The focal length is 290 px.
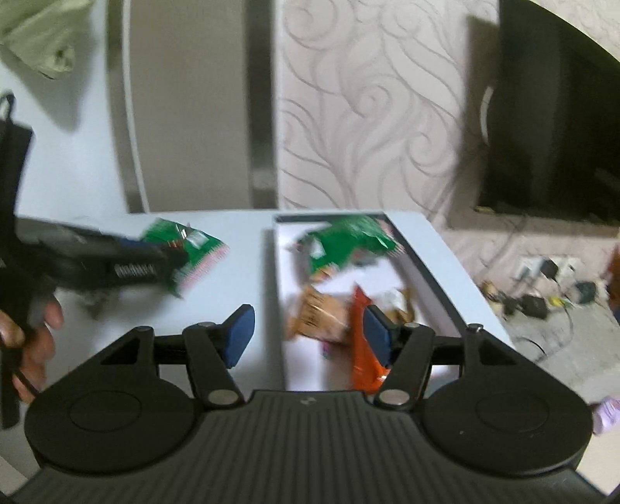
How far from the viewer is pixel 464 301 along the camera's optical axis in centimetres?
32.1

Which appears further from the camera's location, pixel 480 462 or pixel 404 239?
pixel 404 239

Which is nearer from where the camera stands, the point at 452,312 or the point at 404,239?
the point at 452,312

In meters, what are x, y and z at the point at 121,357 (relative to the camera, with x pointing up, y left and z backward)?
(-0.034, 0.056, -0.069)

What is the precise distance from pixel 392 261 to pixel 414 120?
13.62 inches

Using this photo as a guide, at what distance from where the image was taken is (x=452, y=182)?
0.616 metres

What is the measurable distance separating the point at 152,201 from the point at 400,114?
590 millimetres

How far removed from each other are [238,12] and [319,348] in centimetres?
56.3

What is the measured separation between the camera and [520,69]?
0.387 metres

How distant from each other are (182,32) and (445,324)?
64.5 centimetres

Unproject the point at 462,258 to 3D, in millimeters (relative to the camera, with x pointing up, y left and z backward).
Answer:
(-40, -424, -722)

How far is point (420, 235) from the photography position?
0.458 metres

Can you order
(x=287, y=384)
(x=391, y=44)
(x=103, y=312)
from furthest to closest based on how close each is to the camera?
(x=391, y=44), (x=103, y=312), (x=287, y=384)

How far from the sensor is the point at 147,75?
17.90 inches

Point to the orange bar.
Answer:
(362,341)

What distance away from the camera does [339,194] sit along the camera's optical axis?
25.46 inches

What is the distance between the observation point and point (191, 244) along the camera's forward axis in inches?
13.62

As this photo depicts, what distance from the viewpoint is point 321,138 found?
1.912 ft
